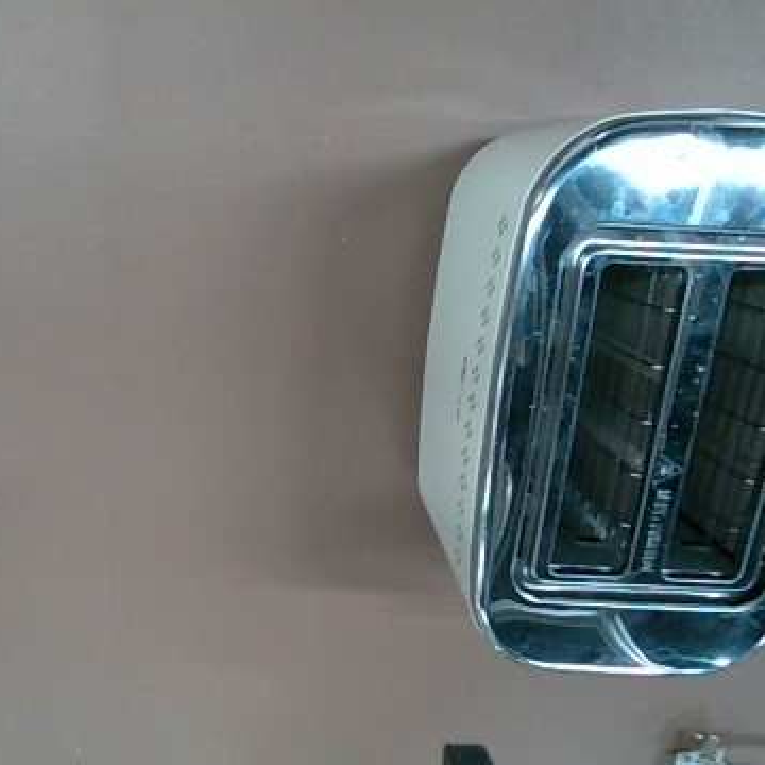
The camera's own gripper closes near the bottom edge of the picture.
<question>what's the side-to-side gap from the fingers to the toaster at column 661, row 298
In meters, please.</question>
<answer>0.178 m right</answer>
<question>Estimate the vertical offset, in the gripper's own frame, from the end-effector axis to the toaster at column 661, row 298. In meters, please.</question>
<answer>0.107 m up</answer>
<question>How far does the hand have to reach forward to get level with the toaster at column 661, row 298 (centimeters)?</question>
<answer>18.8 cm</answer>
